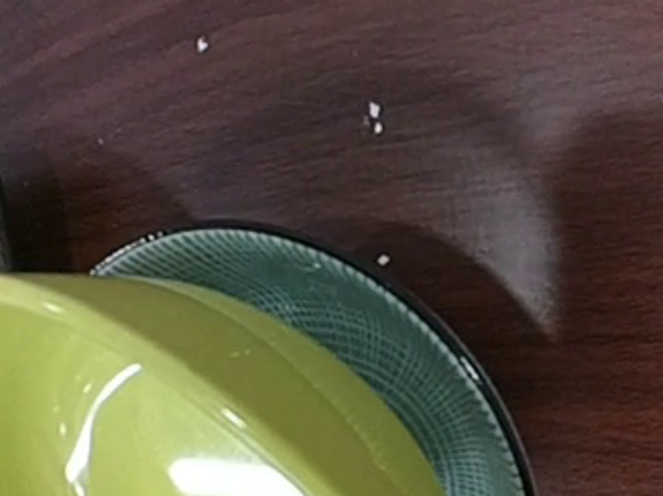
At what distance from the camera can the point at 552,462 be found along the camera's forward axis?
6.03 inches

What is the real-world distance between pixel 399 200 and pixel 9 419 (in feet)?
0.335

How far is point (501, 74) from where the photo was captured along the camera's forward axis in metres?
0.159

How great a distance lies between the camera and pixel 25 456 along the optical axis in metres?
0.124

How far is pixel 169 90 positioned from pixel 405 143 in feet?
0.245

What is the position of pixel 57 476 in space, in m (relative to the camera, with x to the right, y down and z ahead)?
(-0.057, 0.045, 0.128)

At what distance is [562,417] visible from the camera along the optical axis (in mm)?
152

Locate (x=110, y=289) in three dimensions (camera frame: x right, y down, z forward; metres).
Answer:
(-0.026, 0.005, 0.078)

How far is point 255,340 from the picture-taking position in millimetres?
86

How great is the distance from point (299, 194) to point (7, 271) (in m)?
0.088

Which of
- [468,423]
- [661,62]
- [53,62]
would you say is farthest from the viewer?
[53,62]

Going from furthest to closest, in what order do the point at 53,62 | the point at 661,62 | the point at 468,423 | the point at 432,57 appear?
the point at 53,62, the point at 432,57, the point at 661,62, the point at 468,423

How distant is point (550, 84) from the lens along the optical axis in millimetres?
154

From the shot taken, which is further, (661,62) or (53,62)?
(53,62)

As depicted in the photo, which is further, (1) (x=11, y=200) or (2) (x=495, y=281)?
(1) (x=11, y=200)

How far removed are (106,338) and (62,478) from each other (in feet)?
0.258

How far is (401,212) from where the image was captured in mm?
168

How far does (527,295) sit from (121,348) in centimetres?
11.1

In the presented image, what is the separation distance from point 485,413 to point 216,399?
0.180 feet

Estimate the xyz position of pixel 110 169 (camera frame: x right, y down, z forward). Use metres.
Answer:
(-0.068, -0.023, 0.204)

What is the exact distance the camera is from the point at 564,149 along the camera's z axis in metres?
0.153

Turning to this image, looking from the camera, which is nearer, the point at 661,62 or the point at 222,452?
the point at 222,452

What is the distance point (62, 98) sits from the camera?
21.4cm
